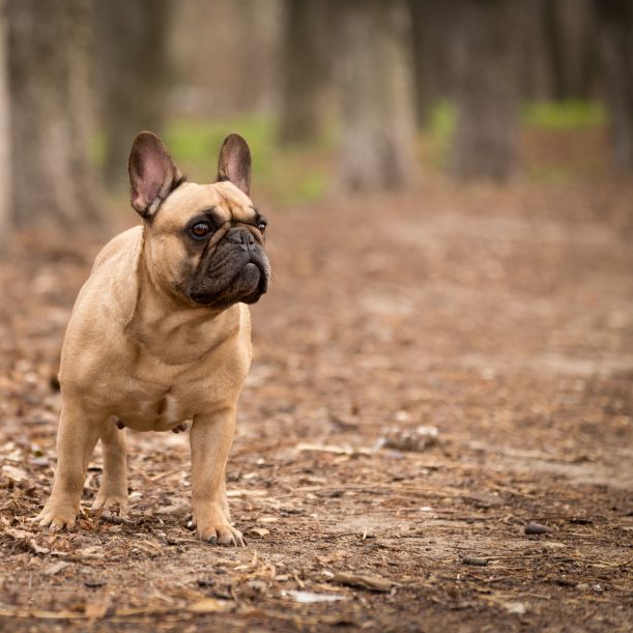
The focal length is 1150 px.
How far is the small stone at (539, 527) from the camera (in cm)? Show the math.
Edges: (524, 529), (551, 529)
Physical size ≈ 12.9 cm
Size in the image = 551 − 524 = 27 px
Distance = focal length × physical size ÷ size in the image = 1150 × 12.9 ÷ 27 = 549.4 cm
